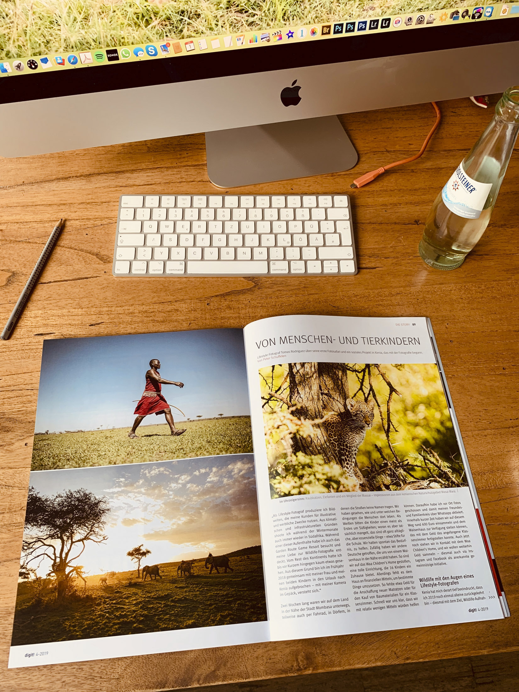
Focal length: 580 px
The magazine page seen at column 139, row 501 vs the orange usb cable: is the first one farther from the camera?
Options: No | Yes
No
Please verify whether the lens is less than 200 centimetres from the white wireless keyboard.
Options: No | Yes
Yes
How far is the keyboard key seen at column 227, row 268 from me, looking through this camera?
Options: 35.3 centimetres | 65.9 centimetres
65.9 centimetres
